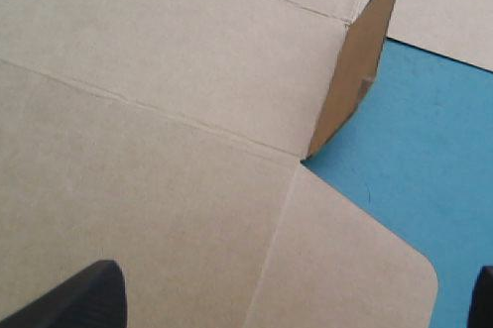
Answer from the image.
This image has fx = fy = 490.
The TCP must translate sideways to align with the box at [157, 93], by 87 mm to the left.
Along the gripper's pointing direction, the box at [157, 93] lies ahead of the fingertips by 201 mm.
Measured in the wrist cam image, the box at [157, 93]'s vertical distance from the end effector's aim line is 9 mm up.
